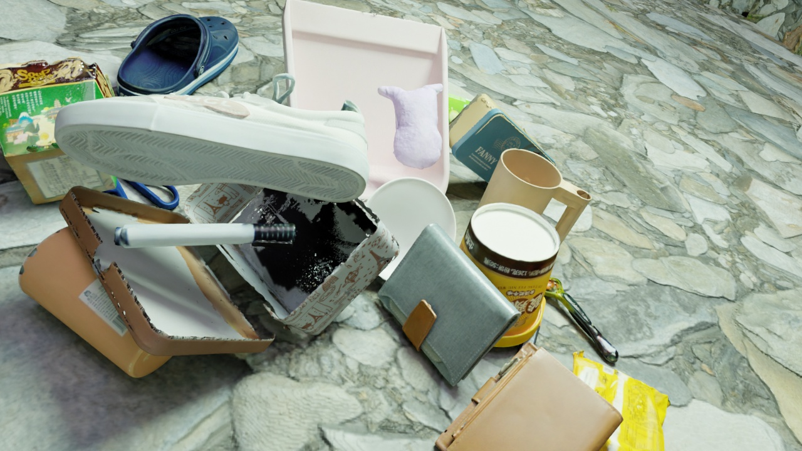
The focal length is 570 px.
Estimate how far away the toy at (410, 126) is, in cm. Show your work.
Edges: (420, 87), (420, 169)
Physical span across the view ≈ 10.0 cm
Apparent span = 169 − 87 = 82 px
Depth = focal length × physical span ÷ apparent span = 570 × 10.0 ÷ 82 = 69.5 cm
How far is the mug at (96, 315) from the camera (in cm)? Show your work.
Edges: (35, 247), (140, 377)
Physical span across the view ≈ 13.8 cm
Apparent span = √((140 − 35)² + (377 − 247)²) = 167 px
Depth = focal length × physical span ÷ apparent span = 570 × 13.8 ÷ 167 = 47.1 cm
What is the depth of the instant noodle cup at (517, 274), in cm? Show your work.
Edges: (513, 203), (513, 345)
Physical span across the view ≈ 15.0 cm
Apparent span = 345 − 203 = 142 px
Depth = focal length × physical span ÷ apparent span = 570 × 15.0 ÷ 142 = 60.2 cm
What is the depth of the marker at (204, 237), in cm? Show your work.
Edges: (114, 235), (296, 235)
Physical span across the view ≈ 13.8 cm
Apparent span = 296 − 114 = 182 px
Depth = focal length × physical span ÷ apparent span = 570 × 13.8 ÷ 182 = 43.2 cm
